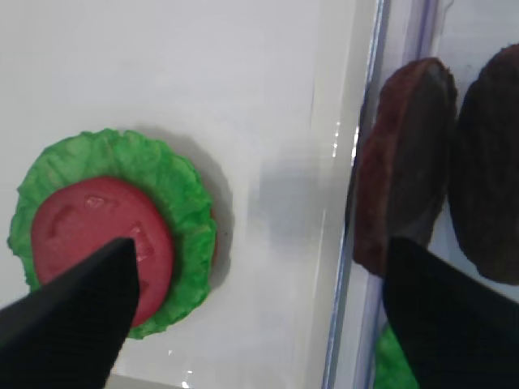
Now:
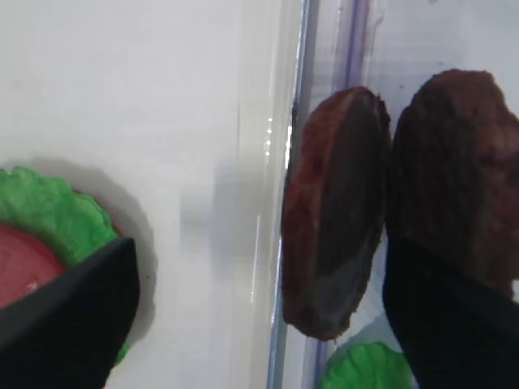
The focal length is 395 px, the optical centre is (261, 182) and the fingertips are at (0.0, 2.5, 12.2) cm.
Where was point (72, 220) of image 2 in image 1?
[169, 178]
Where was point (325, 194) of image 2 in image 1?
[399, 146]
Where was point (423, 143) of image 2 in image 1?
[489, 111]
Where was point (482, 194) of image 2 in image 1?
out of view
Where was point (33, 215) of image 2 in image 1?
[138, 172]
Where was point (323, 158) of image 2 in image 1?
[399, 114]
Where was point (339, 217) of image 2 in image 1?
[408, 171]
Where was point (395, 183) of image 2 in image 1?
[459, 154]
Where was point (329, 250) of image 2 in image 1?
[398, 198]
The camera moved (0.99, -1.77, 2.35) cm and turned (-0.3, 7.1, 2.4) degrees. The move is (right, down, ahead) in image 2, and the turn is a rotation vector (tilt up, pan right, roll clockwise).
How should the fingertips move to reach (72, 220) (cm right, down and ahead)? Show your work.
In image 1: (169, 178)
Lens distortion: small
With the camera's turn undone = (169, 178) rotated by (0.3, -7.1, -2.4) degrees = (115, 181)
Disparity in x = 115 - 72 = 43 px
Pixels from centre = 115 - 261 = -146 px
Depth = (focal length * move right - pixels from centre * move ahead) / disparity = (395 * 0.99 - (-146) * 2.35) / 43 = (391.05 - (-343.1)) / 43 = 734.15 / 43 = 17.1 cm
Right of the camera = (x - centre x) * depth / focal length = (72 - 261) * 17.1 / 395 = -8.2 cm
Down from the camera = (y - centre y) * depth / focal length = (220 - 182) * 17.1 / 395 = 1.6 cm
Offset = (right, down, depth) - fingertips = (-8.2, 1.6, 17.1) - (0.0, 2.5, 12.2) = (-8.2, -0.9, 4.9) cm
Is that point where the fingertips would close? no
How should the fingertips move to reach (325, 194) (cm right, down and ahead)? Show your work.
In image 1: (399, 146)
Lens distortion: small
With the camera's turn undone = (399, 146) rotated by (0.3, -7.1, -2.4) degrees = (345, 141)
Disparity in y = 141 - 194 = -53 px
Pixels from centre = 141 - 182 = -41 px
Depth = (focal length * move down - pixels from centre * move ahead) / disparity = (395 * (-1.77) - (-41) * 2.35) / (-53) = (-699.15 - (-96.35)) / (-53) = -602.8 / (-53) = 11.4 cm
Right of the camera = (x - centre x) * depth / focal length = (325 - 261) * 11.4 / 395 = 1.8 cm
Down from the camera = (y - centre y) * depth / focal length = (194 - 182) * 11.4 / 395 = 0.3 cm
Offset = (right, down, depth) - fingertips = (1.8, 0.3, 11.4) - (0.0, 2.5, 12.2) = (1.8, -2.2, -0.8) cm
Is that point where the fingertips would close? no
